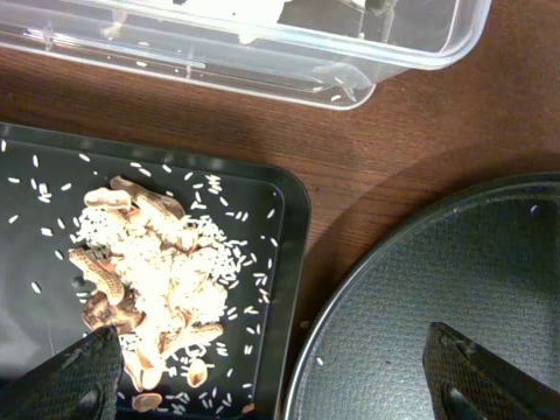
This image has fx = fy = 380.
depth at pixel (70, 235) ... 0.24 m
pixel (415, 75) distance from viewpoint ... 0.25 m
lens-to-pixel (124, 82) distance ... 0.24 m
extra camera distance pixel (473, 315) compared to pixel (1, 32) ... 0.05 m
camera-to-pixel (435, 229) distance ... 0.26 m
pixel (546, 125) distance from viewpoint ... 0.27 m
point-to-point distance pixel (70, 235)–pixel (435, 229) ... 0.24 m
